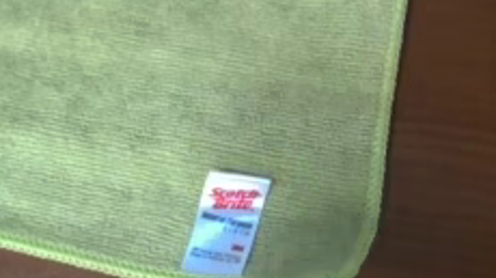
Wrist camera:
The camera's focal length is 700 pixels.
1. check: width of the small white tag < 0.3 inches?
no
